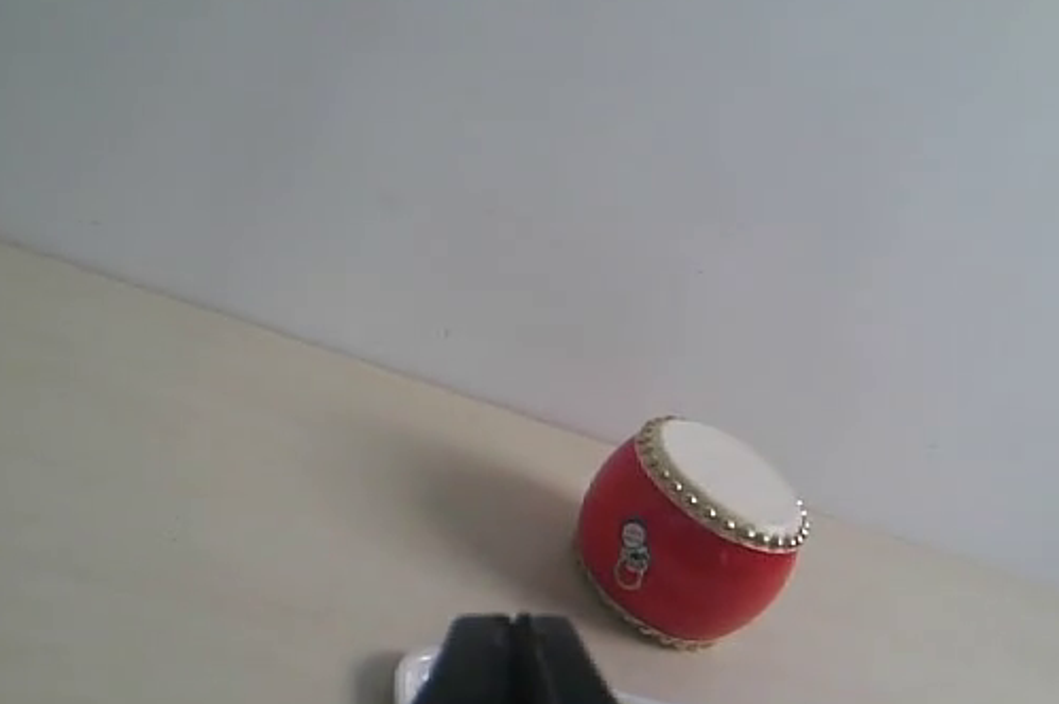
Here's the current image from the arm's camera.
How far from the camera would you say the drum is?

605 millimetres

How wide must the gripper open to fit around the drum?

133 millimetres

